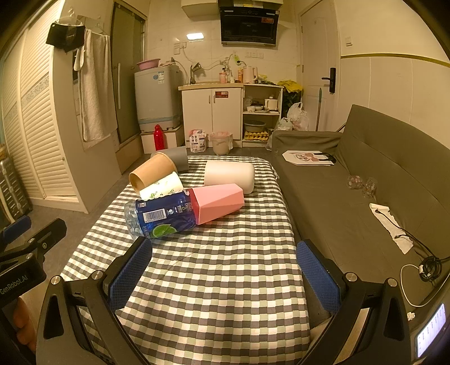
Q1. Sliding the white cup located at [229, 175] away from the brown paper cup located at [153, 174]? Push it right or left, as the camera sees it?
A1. Right.

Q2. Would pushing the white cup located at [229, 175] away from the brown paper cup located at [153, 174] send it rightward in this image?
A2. Yes.

